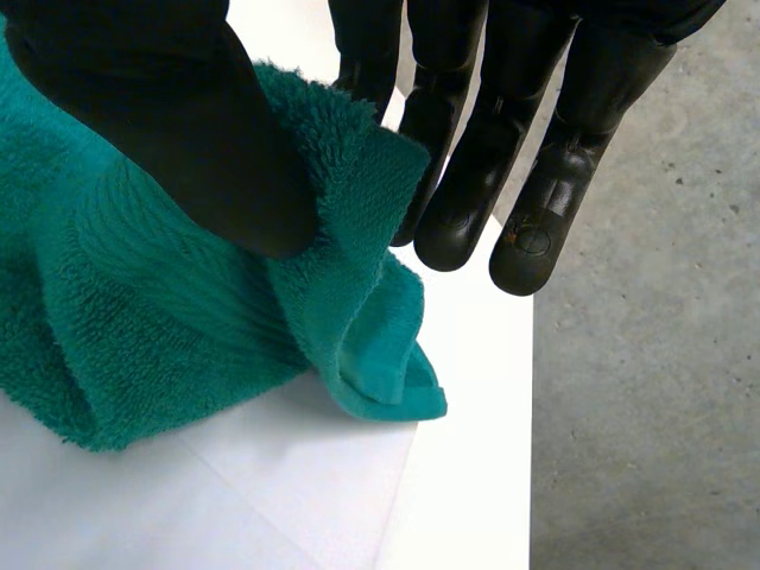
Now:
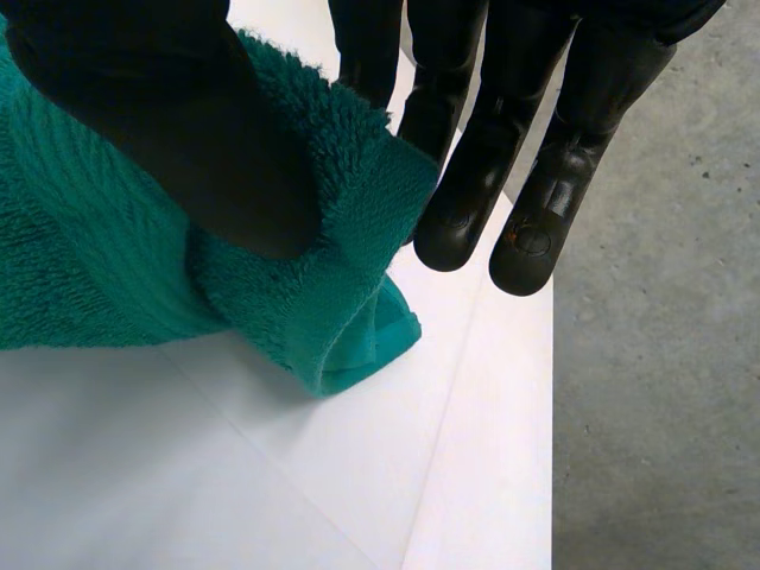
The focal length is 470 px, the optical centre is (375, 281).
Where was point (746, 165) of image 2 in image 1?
[717, 171]
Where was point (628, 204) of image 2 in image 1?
[605, 211]
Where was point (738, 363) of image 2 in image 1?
[717, 366]
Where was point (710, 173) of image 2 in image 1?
[683, 179]
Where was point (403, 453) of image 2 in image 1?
[374, 470]
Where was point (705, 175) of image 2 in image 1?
[679, 181]
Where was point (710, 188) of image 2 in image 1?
[684, 193]
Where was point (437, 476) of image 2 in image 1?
[411, 492]
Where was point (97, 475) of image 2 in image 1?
[43, 509]
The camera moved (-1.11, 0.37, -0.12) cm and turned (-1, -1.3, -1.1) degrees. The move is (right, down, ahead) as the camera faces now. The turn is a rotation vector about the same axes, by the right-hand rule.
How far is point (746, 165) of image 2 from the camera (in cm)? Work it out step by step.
Same point in image 1: (717, 171)
Lens distortion: small
Corrected for the turn = (717, 171) rotated by (1, 1.3, 1.1) degrees = (737, 167)
Disparity in x = 737 - 746 = -9 px, too small to triangulate
Estimated depth: about 54.3 cm
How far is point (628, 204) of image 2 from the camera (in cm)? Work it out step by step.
Same point in image 1: (605, 211)
Lens distortion: small
Corrected for the turn = (605, 211) rotated by (1, 1.3, 1.1) degrees = (620, 206)
Disparity in x = 620 - 628 = -8 px, too small to triangulate
Estimated depth: about 60.6 cm
